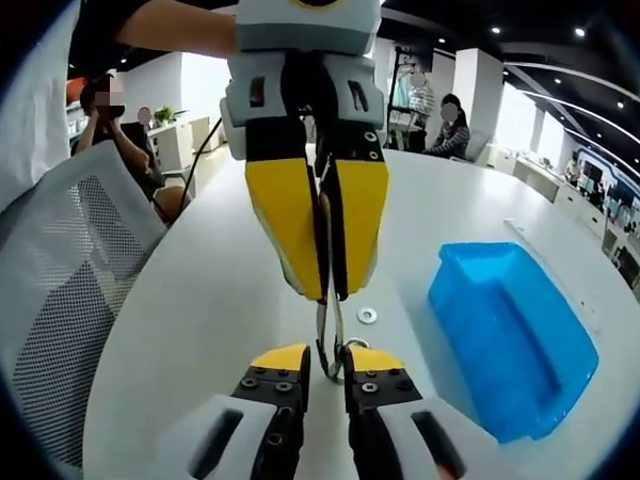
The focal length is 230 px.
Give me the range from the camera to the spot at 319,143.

9.0 centimeters

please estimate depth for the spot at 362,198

7.5 centimeters

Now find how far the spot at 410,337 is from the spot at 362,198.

12.9 centimeters

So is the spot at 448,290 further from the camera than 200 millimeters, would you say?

no

